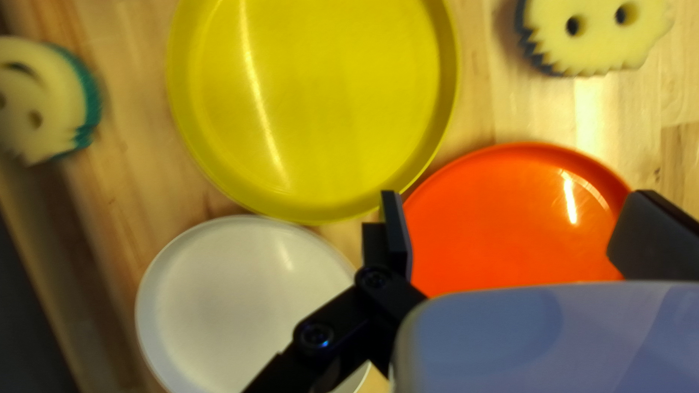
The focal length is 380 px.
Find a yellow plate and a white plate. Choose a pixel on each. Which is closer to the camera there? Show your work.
Yellow plate: pixel (311, 81), depth: about 34.8 cm
White plate: pixel (244, 274), depth: about 40.7 cm
Depths: 34.8 < 40.7
Closer to the camera: yellow plate
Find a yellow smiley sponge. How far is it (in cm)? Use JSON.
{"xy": [588, 37], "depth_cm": 29.1}
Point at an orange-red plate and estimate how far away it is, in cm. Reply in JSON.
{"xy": [513, 212], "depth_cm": 36.7}
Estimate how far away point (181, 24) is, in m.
0.332
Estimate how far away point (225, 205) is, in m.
0.389
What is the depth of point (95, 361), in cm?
45.6
